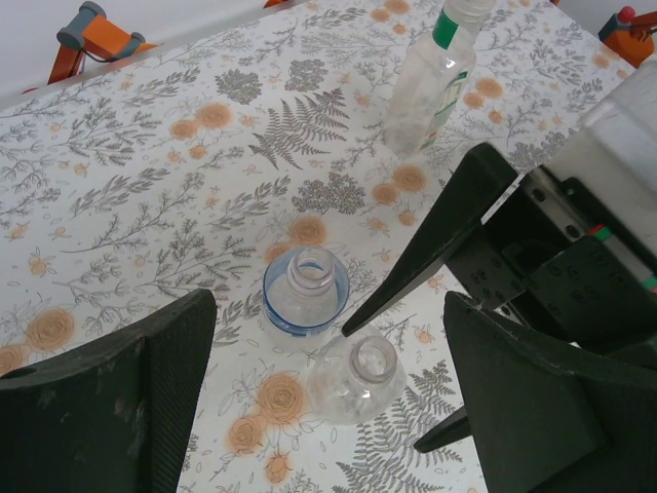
**Would `dist(the green-white bottle seen at (430, 83)) > dist(the blue-label bottle seen at (305, 293))` evaluate to true, with dist measured from the camera?**
Yes.

**In the camera image, the green-white bottle seen at (430, 83) is absent from which side of the blue-label bottle seen at (305, 293): left or right?**
Left.

**Someone sees this photo reflected in a mirror. Which half, left or right, should they look at to find the green-white bottle seen at (430, 83)?**
Left.

